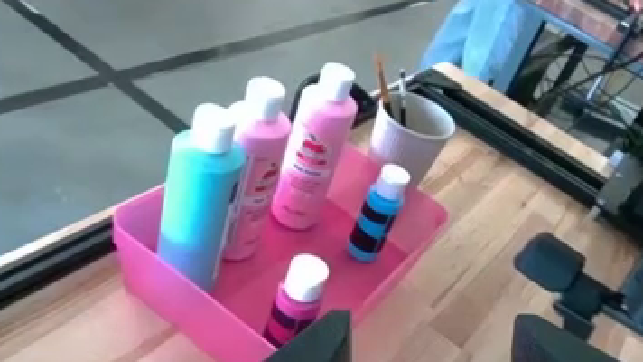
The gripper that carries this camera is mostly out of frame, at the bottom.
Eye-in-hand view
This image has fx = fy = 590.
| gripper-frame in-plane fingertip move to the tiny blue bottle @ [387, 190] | 0.6 cm left and 7.6 cm down |
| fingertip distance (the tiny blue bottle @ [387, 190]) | 41.8 cm |
